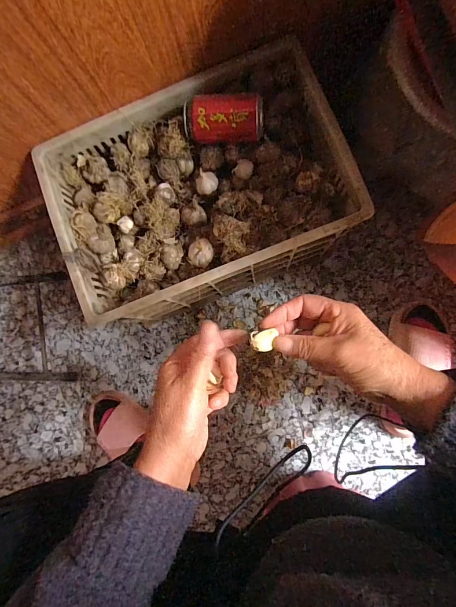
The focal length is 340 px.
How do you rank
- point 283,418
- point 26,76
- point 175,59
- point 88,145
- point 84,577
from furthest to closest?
1. point 283,418
2. point 88,145
3. point 175,59
4. point 26,76
5. point 84,577

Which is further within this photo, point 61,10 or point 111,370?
point 111,370

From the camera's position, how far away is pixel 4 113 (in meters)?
0.46

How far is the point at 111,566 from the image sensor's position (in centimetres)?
23.6

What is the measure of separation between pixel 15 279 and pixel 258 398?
0.53 metres

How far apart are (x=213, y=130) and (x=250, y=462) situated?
1.988 feet

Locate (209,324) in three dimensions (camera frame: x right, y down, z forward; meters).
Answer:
(-0.017, 0.019, 0.297)

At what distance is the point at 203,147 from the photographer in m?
0.54

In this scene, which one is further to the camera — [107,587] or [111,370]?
[111,370]

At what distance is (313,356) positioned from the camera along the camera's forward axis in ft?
0.95

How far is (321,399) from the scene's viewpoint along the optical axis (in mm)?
674

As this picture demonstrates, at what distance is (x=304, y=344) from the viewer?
0.30 m

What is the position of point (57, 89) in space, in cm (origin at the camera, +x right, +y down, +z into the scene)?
(-23.1, -28.8, 45.6)

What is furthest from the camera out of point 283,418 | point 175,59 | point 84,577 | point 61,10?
point 283,418

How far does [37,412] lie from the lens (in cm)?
73.1

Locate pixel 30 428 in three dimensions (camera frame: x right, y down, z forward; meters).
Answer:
(-0.426, 0.269, 0.730)

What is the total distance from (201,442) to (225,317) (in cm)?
42.3

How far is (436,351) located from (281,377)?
28.0cm

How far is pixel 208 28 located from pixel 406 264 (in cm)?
53.5

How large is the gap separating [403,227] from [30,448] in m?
0.91

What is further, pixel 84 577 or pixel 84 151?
pixel 84 151

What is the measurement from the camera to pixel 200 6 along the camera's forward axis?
1.392ft

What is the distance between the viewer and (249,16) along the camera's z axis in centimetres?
46.1
